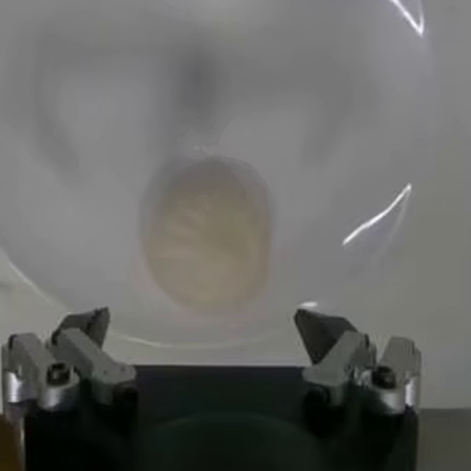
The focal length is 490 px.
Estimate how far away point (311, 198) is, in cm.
34.8
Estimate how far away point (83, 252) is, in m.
0.32
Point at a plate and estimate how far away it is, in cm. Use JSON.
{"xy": [26, 150], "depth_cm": 30.2}
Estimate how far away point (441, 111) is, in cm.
37.2
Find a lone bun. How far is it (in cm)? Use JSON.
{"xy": [207, 233], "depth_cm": 33.0}
